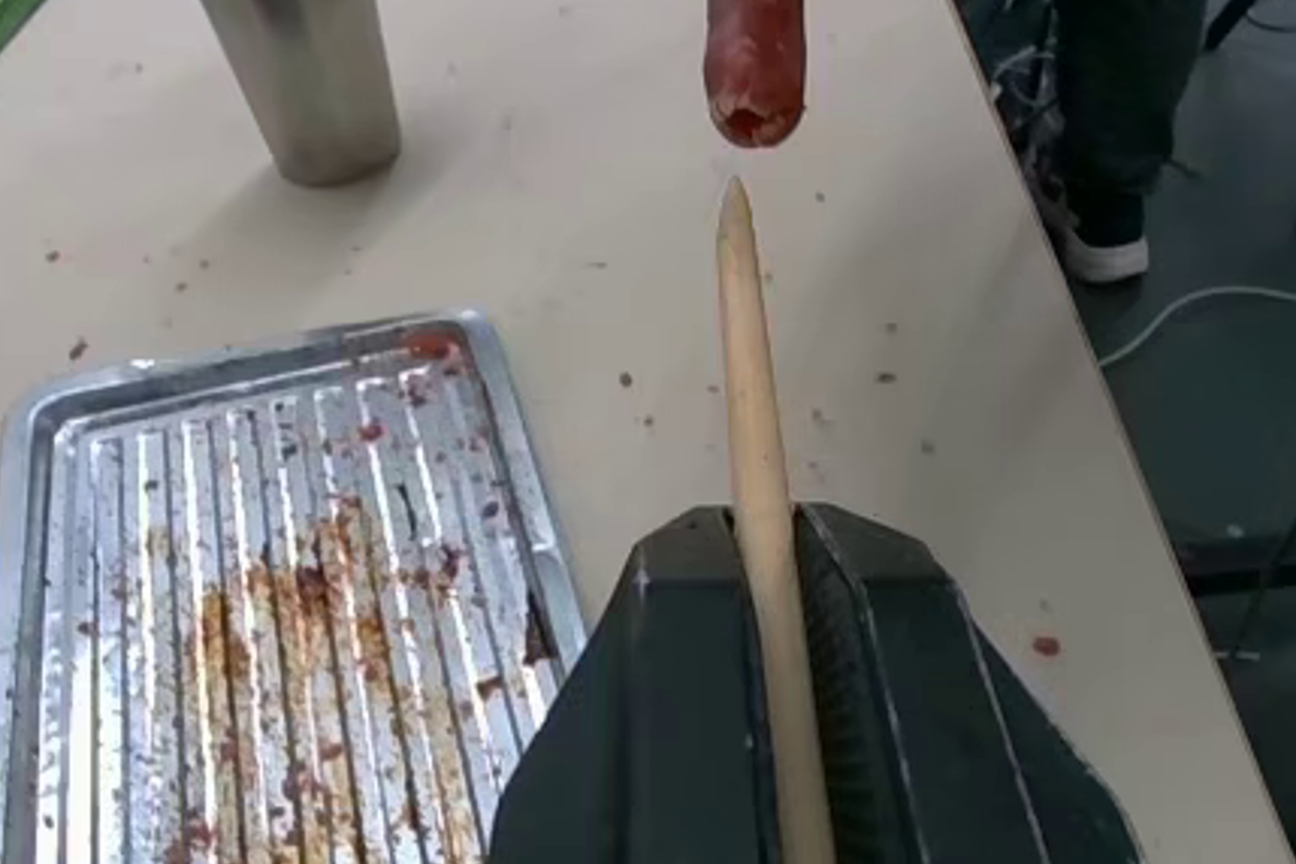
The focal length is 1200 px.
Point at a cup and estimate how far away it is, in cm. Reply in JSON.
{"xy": [294, 31], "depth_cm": 37.7}
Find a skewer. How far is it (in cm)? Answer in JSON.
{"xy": [759, 472], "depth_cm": 9.6}
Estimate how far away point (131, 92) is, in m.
0.480
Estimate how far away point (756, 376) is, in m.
0.111
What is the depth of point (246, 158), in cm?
43.9
